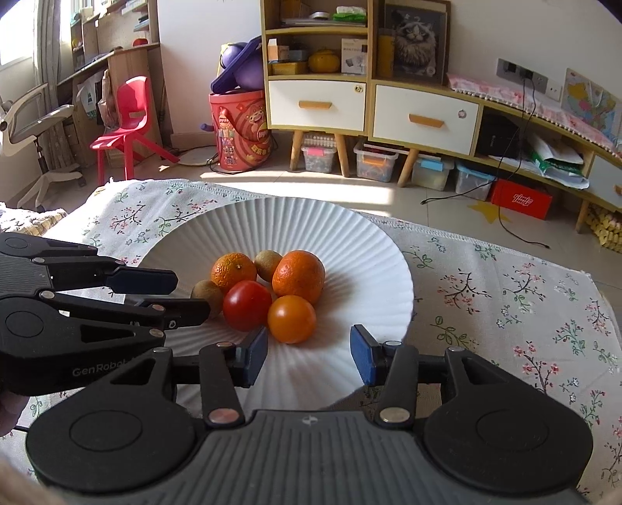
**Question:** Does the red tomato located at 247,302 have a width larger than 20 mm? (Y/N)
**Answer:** Y

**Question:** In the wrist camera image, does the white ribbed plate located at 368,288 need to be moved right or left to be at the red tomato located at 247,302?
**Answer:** left

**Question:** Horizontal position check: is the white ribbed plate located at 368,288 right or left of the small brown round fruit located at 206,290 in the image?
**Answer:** right

